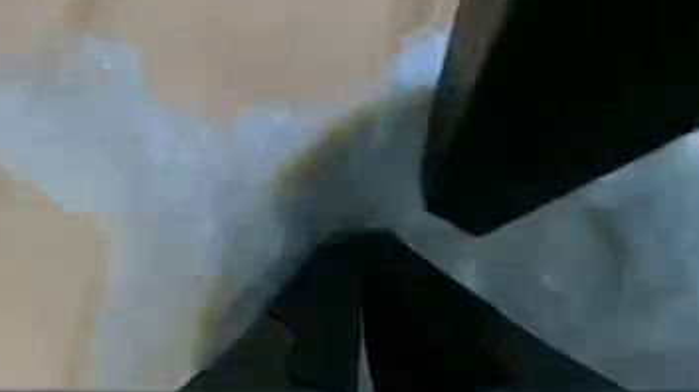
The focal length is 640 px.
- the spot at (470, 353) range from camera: 7 cm.
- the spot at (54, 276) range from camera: 16 cm.
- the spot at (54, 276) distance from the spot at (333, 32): 9 cm.
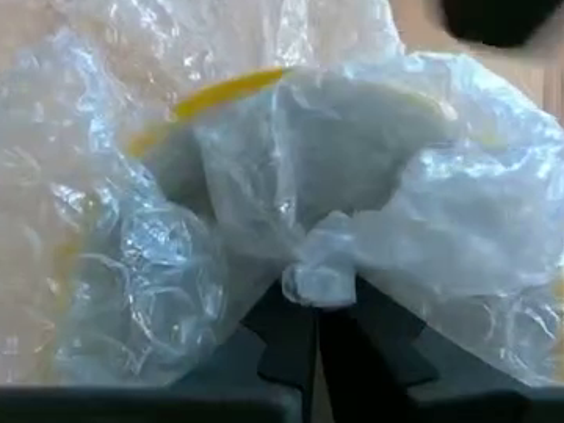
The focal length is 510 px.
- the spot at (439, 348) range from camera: 7 cm.
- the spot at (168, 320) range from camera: 10 cm.
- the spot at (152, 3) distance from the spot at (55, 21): 3 cm.
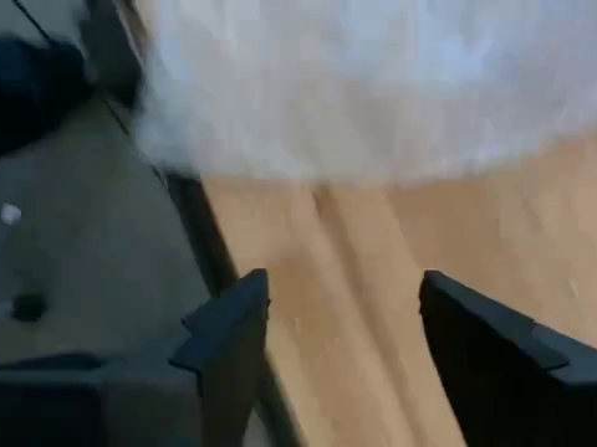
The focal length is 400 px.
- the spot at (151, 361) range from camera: 6 cm.
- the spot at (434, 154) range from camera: 26 cm.
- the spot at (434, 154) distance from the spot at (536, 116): 8 cm.
